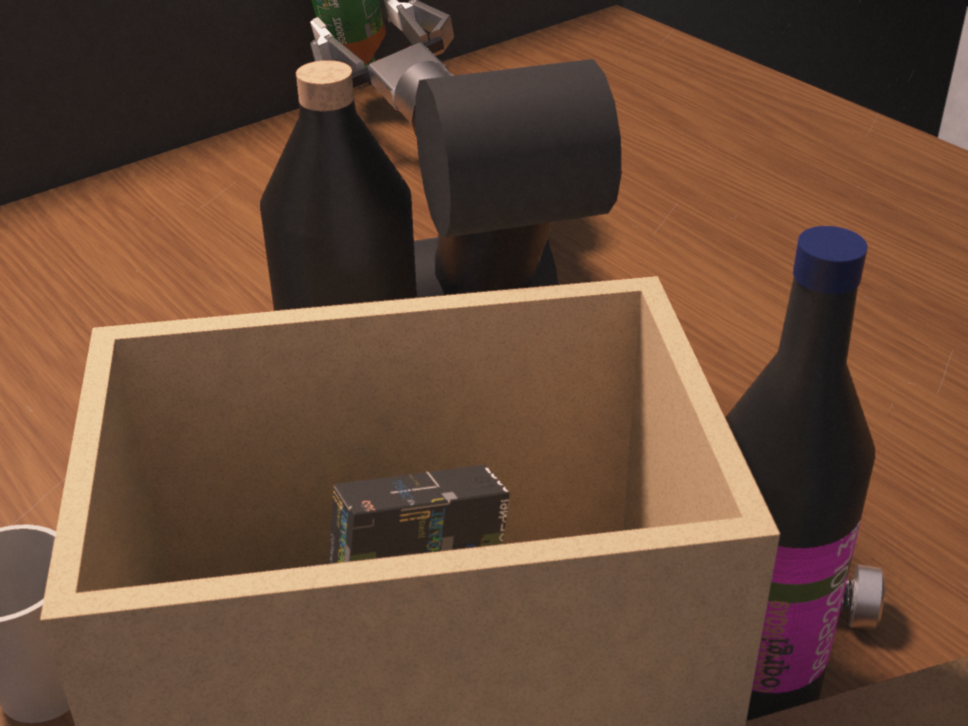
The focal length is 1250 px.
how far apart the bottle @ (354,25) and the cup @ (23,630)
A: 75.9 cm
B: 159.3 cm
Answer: A: 75.9 cm
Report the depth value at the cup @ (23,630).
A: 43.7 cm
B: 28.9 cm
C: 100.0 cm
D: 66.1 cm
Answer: D: 66.1 cm
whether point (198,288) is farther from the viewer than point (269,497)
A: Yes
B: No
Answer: A: Yes
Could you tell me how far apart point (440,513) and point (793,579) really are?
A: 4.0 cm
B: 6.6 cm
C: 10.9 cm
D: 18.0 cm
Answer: D: 18.0 cm
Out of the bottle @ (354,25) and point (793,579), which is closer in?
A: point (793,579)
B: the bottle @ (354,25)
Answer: A: point (793,579)
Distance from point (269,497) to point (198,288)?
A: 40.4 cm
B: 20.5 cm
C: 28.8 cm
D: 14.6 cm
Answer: A: 40.4 cm
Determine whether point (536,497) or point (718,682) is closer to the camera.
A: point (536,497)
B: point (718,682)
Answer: B: point (718,682)
